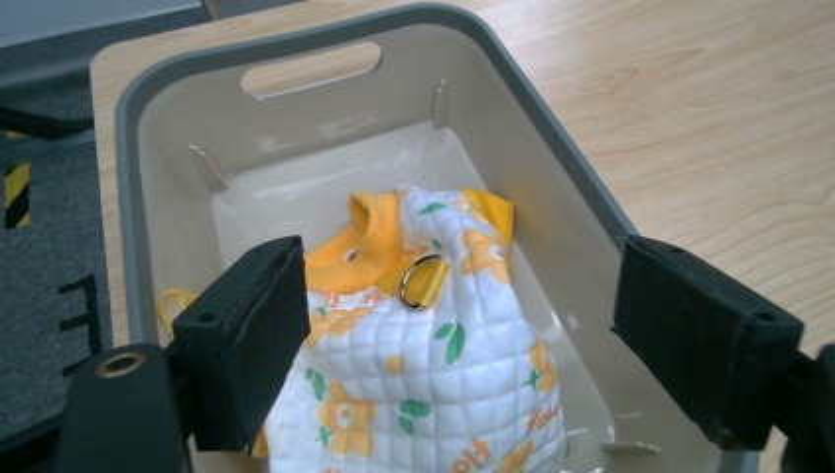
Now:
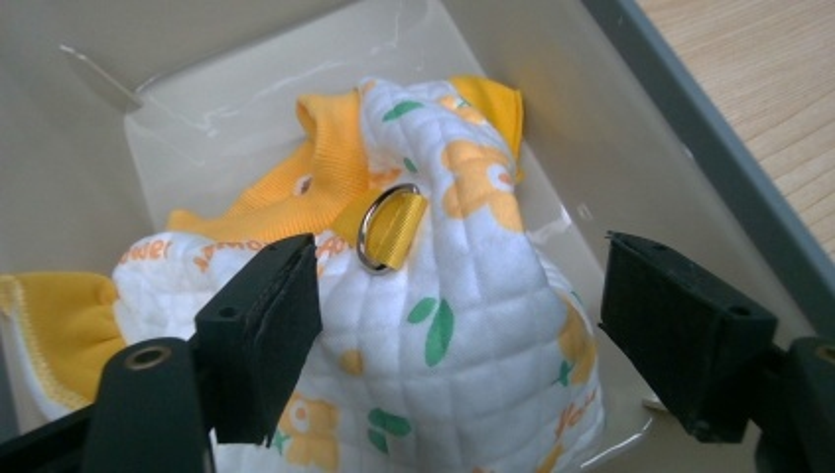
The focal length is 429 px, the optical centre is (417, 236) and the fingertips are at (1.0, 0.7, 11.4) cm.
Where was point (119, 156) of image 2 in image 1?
[208, 223]
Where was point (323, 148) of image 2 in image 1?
[373, 230]
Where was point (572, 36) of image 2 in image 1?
[546, 171]
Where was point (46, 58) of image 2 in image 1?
[179, 151]
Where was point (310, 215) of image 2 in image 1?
[356, 276]
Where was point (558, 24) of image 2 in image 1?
[537, 162]
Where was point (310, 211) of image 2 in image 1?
[356, 273]
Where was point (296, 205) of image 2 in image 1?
[345, 269]
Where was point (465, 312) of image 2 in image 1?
[473, 330]
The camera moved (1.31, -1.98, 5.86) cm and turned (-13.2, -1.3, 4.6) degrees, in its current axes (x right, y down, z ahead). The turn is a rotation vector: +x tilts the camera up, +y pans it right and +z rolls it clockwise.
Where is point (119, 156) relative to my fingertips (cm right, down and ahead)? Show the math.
Match in image 1: (208, 223)
Lens distortion: small
Corrected for the turn = (208, 223) rotated by (13.2, 1.3, -4.6) degrees = (210, 139)
Parallax in x = 210 − 119 = 91 px
Pixels from centre = 210 − 417 = -207 px
Depth = (focal length × move right − pixels from centre × move ahead) / parallax = (429 × 1.31 − (-207) × 5.86) / 91 = (561.99 − (-1213.02)) / 91 = 1775.01 / 91 = 19.5 cm
Right of the camera ≈ -13.7 cm
Down from the camera ≈ -3.7 cm
Offset = (right, down, depth) − fingertips = (-13.7, -3.7, 19.5) − (1.0, 0.7, 11.4) = (-14.7, -4.4, 8.1) cm
Would the fingertips close on that exact spot? no
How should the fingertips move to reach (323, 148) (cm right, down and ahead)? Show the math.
Match in image 1: (373, 230)
Lens distortion: small
Corrected for the turn = (373, 230) rotated by (13.2, 1.3, -4.6) degrees = (377, 133)
Parallax in x = 377 − 323 = 54 px
Pixels from centre = 377 − 417 = -40 px
Depth = (focal length × move right − pixels from centre × move ahead) / parallax = (429 × 1.31 − (-40) × 5.86) / 54 = (561.99 − (-234.4)) / 54 = 796.39 / 54 = 14.7 cm
Right of the camera = (x − centre x) × depth / focal length = (323 − 417) × 14.7 / 429 = -3.2 cm
Down from the camera = (y − centre y) × depth / focal length = (148 − 236) × 14.7 / 429 = -3.0 cm
Offset = (right, down, depth) − fingertips = (-3.2, -3.0, 14.7) − (1.0, 0.7, 11.4) = (-4.2, -3.7, 3.3) cm
Would the fingertips close on that exact spot? no
